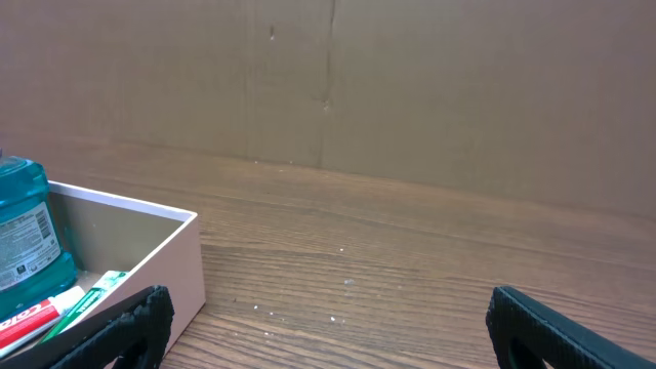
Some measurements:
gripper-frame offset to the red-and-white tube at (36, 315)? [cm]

Left 23.7 centimetres, down 13.9 centimetres, forward 12.7 centimetres

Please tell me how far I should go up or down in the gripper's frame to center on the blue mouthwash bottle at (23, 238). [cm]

Down 8.2 centimetres

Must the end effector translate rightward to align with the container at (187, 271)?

Nope

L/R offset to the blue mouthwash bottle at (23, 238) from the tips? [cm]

Left 24.8 centimetres

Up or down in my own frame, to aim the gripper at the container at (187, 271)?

Down

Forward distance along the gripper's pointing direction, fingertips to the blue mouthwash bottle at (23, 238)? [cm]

15.3 centimetres

